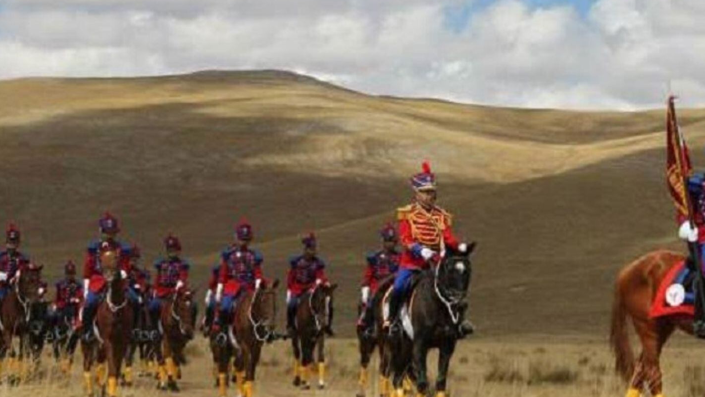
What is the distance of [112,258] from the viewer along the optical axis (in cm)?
2246

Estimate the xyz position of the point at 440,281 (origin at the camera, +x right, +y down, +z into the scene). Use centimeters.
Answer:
(97, 92, 1761)

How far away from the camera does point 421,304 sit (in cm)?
1802

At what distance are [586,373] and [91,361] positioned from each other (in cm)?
1271

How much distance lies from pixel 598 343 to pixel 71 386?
2513 cm

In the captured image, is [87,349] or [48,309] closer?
[87,349]

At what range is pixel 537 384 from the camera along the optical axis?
30.0 metres

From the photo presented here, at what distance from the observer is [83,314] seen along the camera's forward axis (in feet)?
77.3

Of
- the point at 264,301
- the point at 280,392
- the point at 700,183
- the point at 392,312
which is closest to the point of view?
the point at 700,183

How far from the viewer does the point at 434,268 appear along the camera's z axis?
17.9m

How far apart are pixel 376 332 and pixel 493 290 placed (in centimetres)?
4174

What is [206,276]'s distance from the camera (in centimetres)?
7176

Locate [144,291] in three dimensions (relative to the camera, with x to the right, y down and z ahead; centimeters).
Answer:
(-387, 172, 2964)

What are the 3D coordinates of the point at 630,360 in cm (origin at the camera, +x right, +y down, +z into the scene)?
(303, 176, 1728)

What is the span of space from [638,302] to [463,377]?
50.8 ft

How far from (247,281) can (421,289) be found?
6460 mm

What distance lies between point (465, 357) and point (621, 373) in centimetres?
2268

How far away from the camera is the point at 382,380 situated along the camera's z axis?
69.0 ft

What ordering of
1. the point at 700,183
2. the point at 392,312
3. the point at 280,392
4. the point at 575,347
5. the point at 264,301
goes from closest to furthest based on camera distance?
1. the point at 700,183
2. the point at 392,312
3. the point at 264,301
4. the point at 280,392
5. the point at 575,347

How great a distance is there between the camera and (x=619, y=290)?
17.3 metres

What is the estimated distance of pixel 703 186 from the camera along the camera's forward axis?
15.9m

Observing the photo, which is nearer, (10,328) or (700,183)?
(700,183)

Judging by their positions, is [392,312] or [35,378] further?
[35,378]
